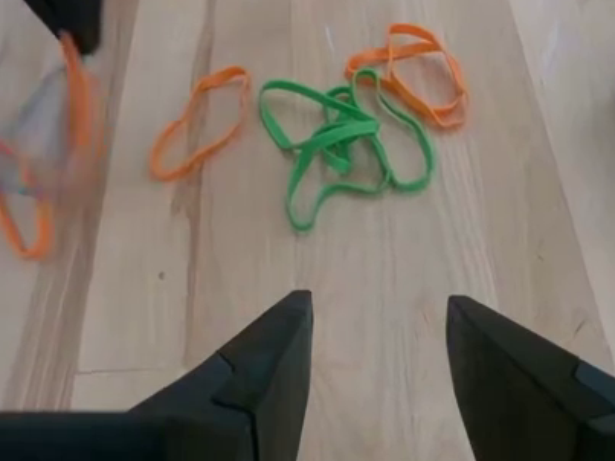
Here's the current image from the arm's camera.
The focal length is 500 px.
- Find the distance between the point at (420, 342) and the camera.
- Close to 8.5 inches.
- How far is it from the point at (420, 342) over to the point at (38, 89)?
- Estimated: 9.5 inches.
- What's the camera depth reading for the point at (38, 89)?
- About 10.9 inches from the camera.
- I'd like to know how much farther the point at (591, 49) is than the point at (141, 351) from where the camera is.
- The point at (591, 49) sits 3.0 inches further back.
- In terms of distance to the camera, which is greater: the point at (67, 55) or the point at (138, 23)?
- That's the point at (138, 23).
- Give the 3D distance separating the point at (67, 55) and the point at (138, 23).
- It comes to 3.3 inches.
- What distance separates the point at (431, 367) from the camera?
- Maybe 8.4 inches.
